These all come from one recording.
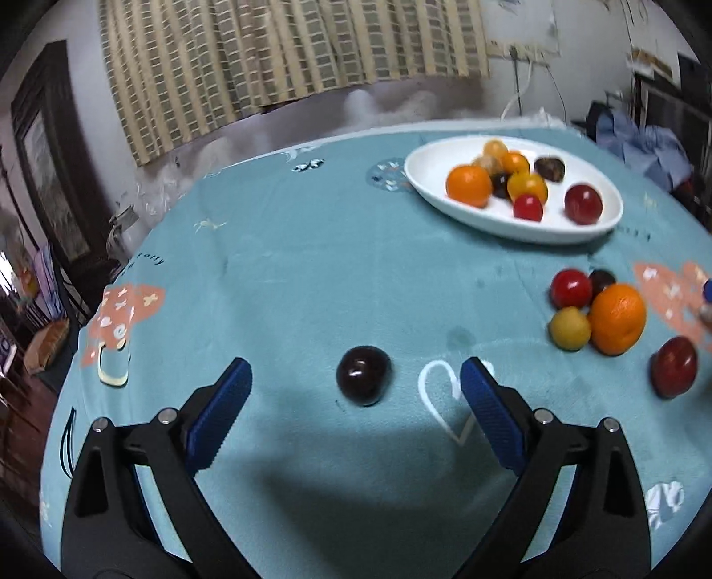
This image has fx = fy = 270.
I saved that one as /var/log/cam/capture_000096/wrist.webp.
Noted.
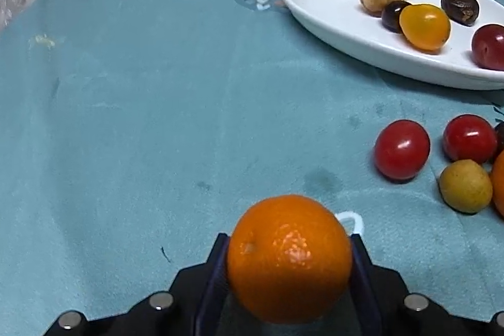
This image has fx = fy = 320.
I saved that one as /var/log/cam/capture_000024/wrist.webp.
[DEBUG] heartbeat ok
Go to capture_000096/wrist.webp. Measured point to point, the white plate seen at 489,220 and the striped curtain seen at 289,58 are 82.6 cm apart.
